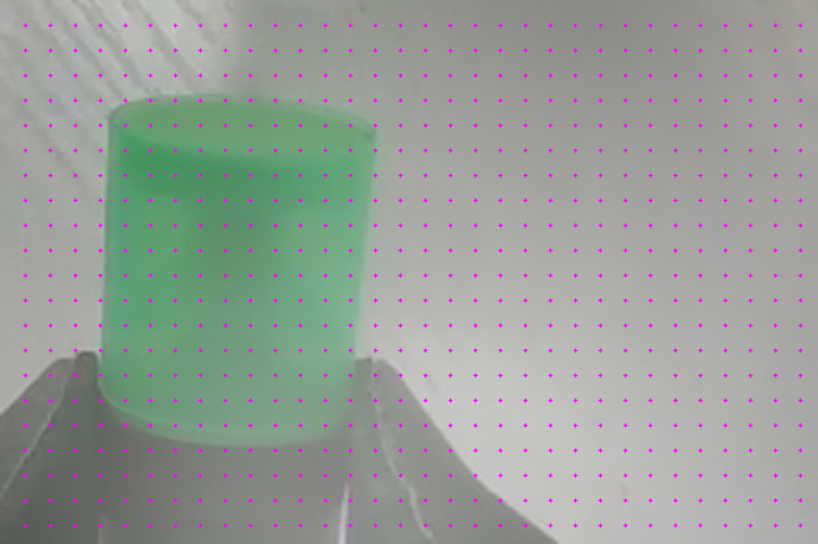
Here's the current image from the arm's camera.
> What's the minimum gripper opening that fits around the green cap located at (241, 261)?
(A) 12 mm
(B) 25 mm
B
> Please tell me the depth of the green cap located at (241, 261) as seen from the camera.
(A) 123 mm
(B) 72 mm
A
